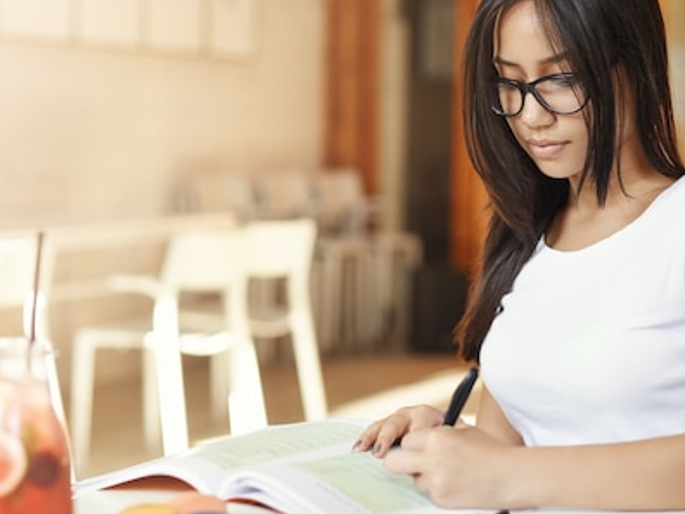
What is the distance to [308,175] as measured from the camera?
8.53 m

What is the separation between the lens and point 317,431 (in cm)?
170

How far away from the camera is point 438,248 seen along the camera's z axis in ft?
27.9

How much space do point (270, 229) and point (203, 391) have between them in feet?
4.87

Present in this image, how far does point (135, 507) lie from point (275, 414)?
185 inches

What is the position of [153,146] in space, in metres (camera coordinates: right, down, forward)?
(-0.92, -0.54, 7.29)

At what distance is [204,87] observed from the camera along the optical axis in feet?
25.1

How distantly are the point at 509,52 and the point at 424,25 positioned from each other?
269 inches

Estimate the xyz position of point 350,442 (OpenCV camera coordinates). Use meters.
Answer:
(0.01, 0.21, 1.66)

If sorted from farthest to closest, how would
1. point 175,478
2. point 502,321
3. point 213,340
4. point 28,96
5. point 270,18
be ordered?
point 270,18 > point 28,96 > point 213,340 > point 502,321 > point 175,478

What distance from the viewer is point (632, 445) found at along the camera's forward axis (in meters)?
1.48

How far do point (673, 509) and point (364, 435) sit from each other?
35 centimetres

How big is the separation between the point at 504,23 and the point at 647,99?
20cm

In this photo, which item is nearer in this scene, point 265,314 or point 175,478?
point 175,478

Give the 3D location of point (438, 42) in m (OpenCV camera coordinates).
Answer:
(0.55, -1.22, 8.43)

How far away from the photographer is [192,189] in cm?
736

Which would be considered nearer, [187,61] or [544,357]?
[544,357]

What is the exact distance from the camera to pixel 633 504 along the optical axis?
146 centimetres

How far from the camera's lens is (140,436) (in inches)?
220

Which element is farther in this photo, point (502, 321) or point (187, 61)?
point (187, 61)

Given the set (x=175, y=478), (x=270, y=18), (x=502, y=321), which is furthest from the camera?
(x=270, y=18)

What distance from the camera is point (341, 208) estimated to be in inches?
325

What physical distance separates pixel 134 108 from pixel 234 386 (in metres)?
2.16
